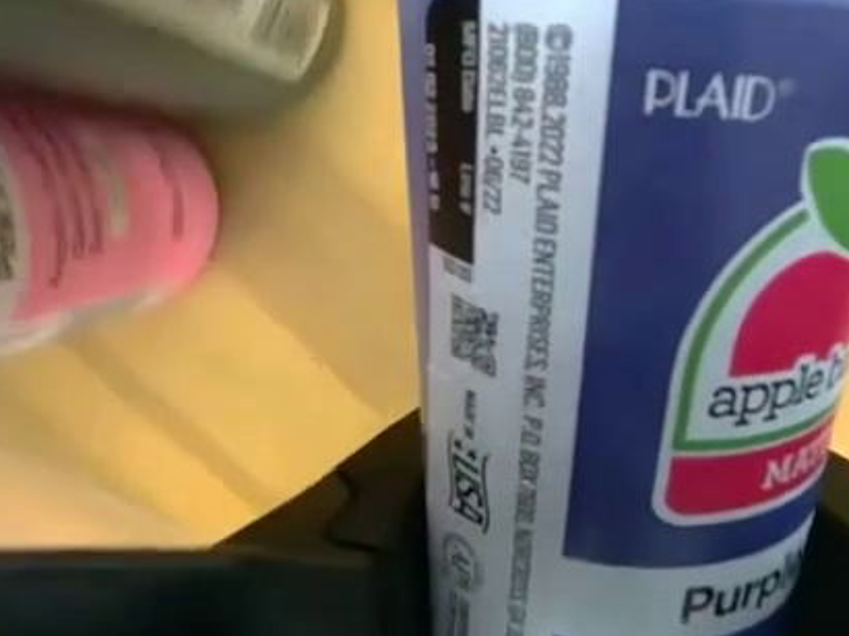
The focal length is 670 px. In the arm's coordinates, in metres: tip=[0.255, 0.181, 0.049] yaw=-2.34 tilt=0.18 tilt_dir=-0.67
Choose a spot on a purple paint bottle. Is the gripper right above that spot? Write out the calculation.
Purple paint bottle: pixel (688, 281)
Going straight down, the gripper lands at: (585, 414)
Gap right in the picture ≈ 0.003 m
Gap up in the picture ≈ 0.030 m
Picture right, in the arm's axes = (cos(yaw), sin(yaw)) = (cos(-2.34), sin(-2.34)) = (-0.696, -0.718)
Picture up, in the arm's axes = (-sin(yaw), cos(yaw)) = (0.718, -0.696)
Move = gap right × picture right + gap up × picture up = 0.003 × (-0.696, -0.718) + 0.030 × (0.718, -0.696) = (0.019, -0.023) m
New position = tip + move = (0.255, 0.181) + (0.019, -0.023) = (0.274, 0.158) m
Length of the move = √(0.019² + (-0.023)²) = 0.030 m
Lined up (within 0.02 m)? 0.030 ≥ 0.02, so no
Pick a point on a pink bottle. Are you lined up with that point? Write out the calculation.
Pink bottle: pixel (38, 217)
Going straight down, the gripper lands at: (585, 414)
Gap right in the picture ≈ -0.096 m
Gap up in the picture ≈ 0.031 m
Picture right, in the arm's axes = (cos(yaw), sin(yaw)) = (cos(-2.34), sin(-2.34)) = (-0.696, -0.718)
Picture up, in the arm's axes = (-sin(yaw), cos(yaw)) = (0.718, -0.696)
Move = gap right × picture right + gap up × picture up = -0.096 × (-0.696, -0.718) + 0.031 × (0.718, -0.696) = (0.089, 0.047) m
New position = tip + move = (0.255, 0.181) + (0.089, 0.047) = (0.344, 0.228) m
Length of the move = √(0.089² + 0.047²) = 0.101 m
Lined up (within 0.02 m)? 0.101 ≥ 0.02, so no
